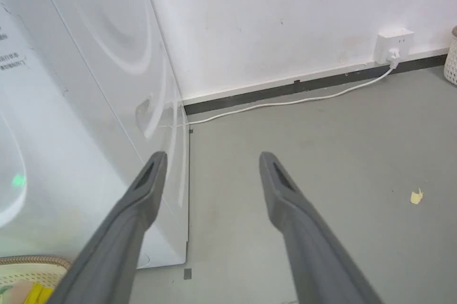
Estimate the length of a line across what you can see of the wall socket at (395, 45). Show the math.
Physical span ≈ 10.6 cm
Endpoints: (376, 45), (410, 45)
Apparent span = 410 - 376 = 34 px
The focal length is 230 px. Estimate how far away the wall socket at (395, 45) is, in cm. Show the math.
Depth = focal length × physical span / apparent span = 230 × 10.6 / 34 = 71.7 cm
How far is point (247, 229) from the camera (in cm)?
51.3
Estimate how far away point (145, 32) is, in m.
0.48
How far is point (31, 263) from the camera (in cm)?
39.5
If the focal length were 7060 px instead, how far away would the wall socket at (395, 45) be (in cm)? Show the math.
Depth = focal length × physical span / apparent span = 7060 × 10.6 / 34 = 2201.1 cm
